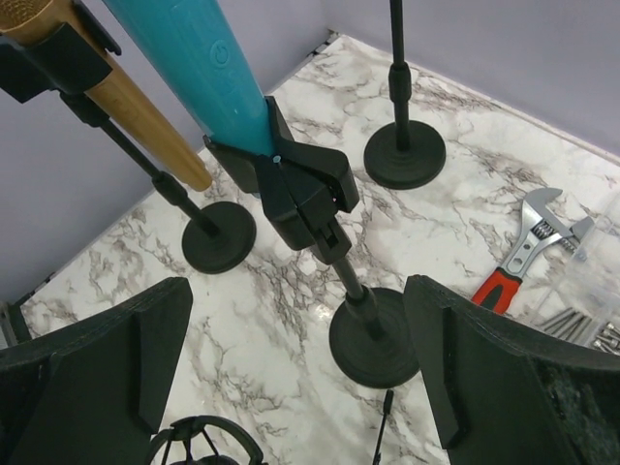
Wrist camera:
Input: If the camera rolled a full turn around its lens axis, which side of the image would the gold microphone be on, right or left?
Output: left
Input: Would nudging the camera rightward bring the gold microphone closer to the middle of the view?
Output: no
